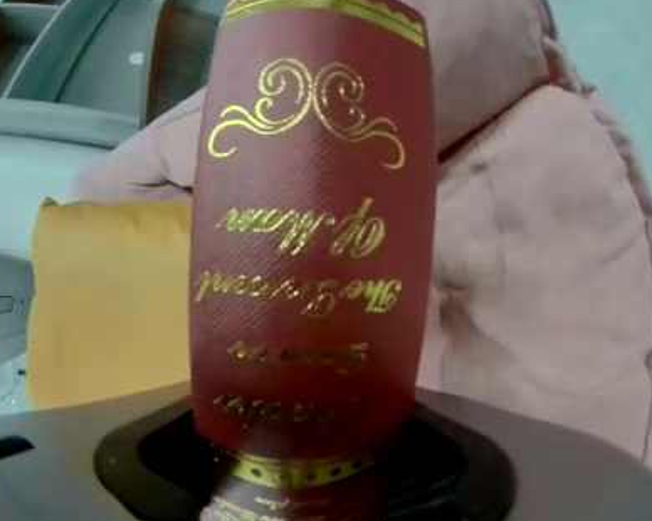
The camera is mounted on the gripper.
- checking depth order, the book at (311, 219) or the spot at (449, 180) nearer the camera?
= book at (311, 219)
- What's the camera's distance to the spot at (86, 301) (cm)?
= 22.4
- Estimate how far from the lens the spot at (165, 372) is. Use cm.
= 22.5
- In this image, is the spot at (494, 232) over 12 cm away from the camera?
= Yes.
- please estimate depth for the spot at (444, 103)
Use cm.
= 13.9
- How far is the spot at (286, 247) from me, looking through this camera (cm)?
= 5.2
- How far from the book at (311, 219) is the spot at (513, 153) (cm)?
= 17.7
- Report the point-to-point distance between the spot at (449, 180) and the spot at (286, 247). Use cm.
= 18.4
